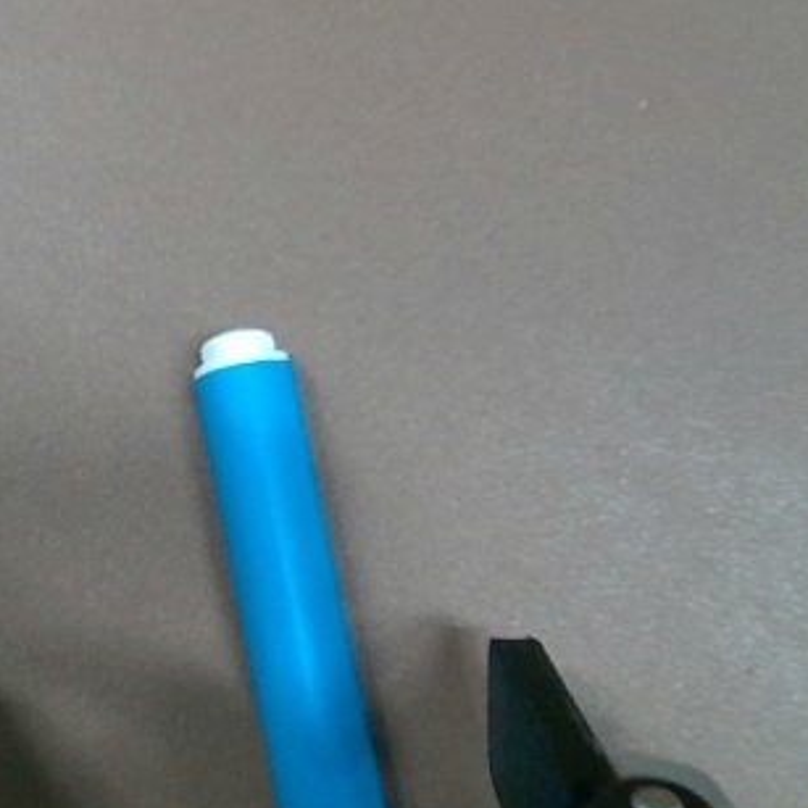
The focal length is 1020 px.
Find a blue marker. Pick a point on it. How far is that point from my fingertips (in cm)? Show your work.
Where the fingertips would meet: pixel (189, 661), depth ~ 16.4 cm
Blue marker: pixel (330, 793), depth ~ 14.5 cm
Ahead = object depth - fingertip depth = 14.5 - 16.4 = -1.9 cm
Right of the fingertips ~ 2.1 cm
Down from the fingertips ~ 1.2 cm
Distance = sqrt(ahead**2 + right**2 + down**2) = sqrt((-1.9)**2 + 2.1**2 + 1.2**2) = 3.1 cm
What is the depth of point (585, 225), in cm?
17.1
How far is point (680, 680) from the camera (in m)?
0.155
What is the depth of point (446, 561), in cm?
16.1
